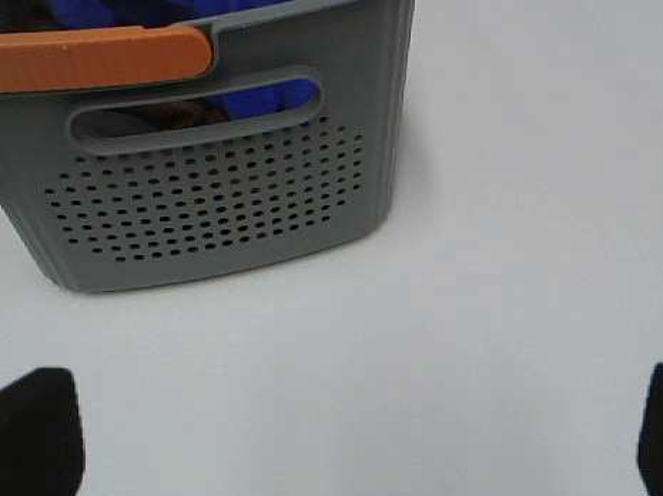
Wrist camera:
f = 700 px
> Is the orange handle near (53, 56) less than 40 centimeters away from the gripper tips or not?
Yes.
